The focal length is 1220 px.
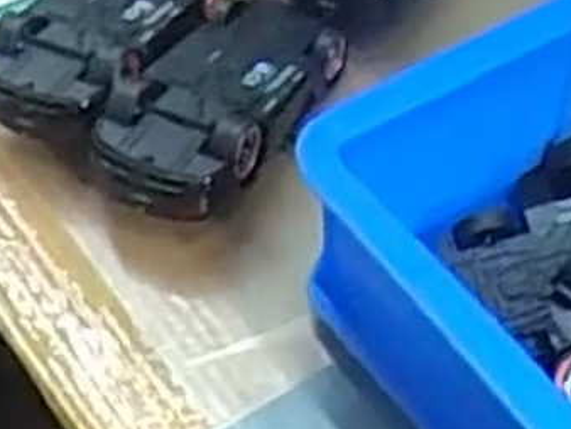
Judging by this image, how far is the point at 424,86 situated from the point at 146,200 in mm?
114

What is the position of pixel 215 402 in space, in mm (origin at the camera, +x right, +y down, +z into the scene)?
(-25, 66, 428)

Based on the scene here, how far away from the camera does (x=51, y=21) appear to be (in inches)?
20.25

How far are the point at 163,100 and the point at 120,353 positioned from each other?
3.97 inches

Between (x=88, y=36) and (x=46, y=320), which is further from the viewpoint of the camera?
(x=88, y=36)

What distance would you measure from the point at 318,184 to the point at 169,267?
10.7 cm

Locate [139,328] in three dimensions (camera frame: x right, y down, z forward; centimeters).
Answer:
(-5.4, 4.2, 45.3)

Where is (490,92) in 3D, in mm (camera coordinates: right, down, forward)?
(74, -44, 438)

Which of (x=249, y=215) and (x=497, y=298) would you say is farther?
(x=249, y=215)

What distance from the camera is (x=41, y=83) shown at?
0.482 m

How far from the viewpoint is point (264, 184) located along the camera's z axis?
0.497 meters

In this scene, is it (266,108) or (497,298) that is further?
(266,108)

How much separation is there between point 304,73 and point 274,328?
117 mm

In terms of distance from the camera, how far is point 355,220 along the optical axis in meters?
0.385

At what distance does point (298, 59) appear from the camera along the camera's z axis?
511 millimetres

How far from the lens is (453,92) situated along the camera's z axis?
1.389 feet

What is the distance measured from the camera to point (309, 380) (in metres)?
0.435

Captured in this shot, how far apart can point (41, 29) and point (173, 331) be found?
14.5 cm

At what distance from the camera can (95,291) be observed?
0.468 m

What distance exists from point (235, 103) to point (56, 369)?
12.4 cm

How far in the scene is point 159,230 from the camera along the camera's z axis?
483mm
